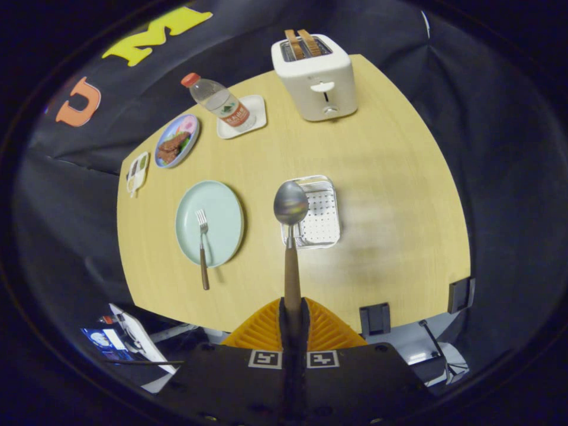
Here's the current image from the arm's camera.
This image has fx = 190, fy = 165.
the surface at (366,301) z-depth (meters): 0.27
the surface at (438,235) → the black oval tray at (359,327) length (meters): not in view
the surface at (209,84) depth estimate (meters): 0.24
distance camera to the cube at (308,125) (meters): no cube in view
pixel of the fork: (202,248)
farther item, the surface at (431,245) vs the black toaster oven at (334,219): no black toaster oven in view
